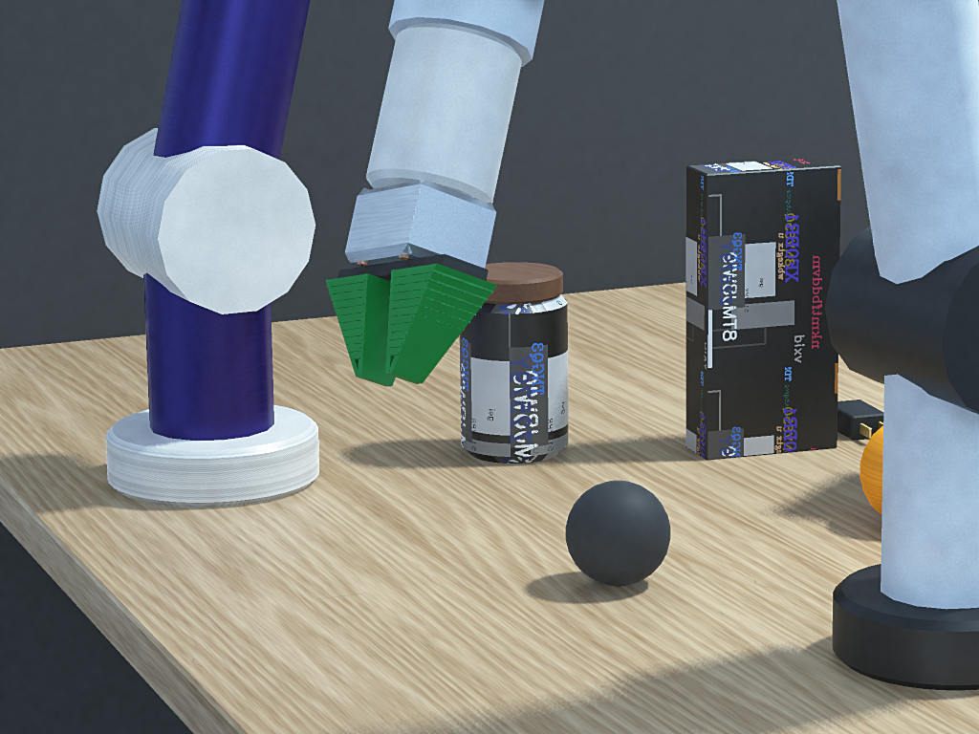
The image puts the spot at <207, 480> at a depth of 174 cm.
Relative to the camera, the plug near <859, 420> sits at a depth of 188 cm.
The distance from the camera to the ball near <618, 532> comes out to 156 cm.
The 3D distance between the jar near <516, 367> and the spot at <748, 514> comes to 19 cm.
